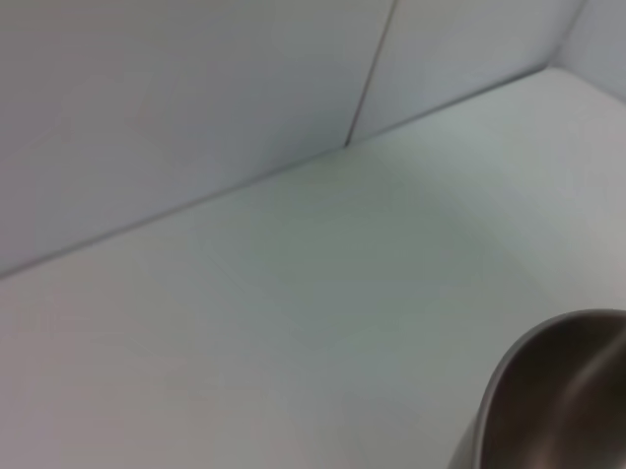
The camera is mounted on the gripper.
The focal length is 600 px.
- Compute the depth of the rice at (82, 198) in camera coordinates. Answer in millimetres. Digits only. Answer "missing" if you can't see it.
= missing
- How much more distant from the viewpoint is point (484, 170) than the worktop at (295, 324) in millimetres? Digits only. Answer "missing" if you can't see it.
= 175
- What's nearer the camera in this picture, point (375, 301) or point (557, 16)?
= point (375, 301)
